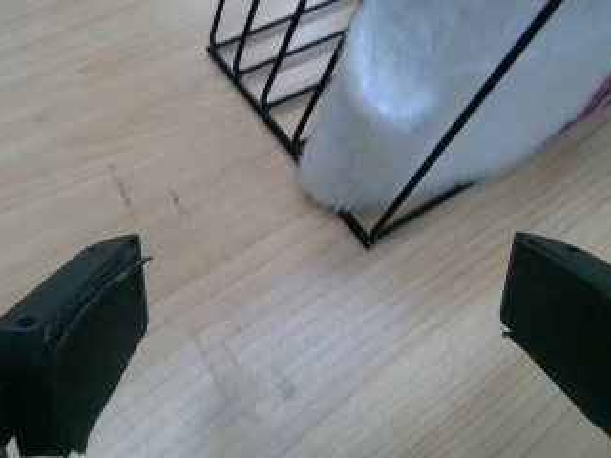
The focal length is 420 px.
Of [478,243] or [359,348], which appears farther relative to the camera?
[478,243]

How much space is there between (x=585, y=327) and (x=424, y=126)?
3.69 inches

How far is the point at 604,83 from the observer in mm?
202

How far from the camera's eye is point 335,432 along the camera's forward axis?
0.149 metres

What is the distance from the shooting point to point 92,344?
7.0 centimetres

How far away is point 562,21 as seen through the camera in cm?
15.3

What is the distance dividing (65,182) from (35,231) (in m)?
0.029

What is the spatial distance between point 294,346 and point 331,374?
0.018 metres

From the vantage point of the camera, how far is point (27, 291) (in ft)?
0.562

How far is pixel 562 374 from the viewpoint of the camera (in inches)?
3.30

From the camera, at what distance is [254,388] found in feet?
0.512

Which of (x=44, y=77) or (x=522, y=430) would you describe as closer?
(x=522, y=430)

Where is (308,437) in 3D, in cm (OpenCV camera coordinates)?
(0.1, 7.5, 14.8)

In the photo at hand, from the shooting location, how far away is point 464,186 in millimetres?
205

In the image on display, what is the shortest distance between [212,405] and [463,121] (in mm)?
135

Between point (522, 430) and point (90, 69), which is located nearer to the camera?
point (522, 430)

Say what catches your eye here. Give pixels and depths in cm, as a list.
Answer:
- hat (457, 94): 14.7 cm

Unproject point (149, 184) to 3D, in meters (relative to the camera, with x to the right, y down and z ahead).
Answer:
(-0.077, -0.022, 0.201)
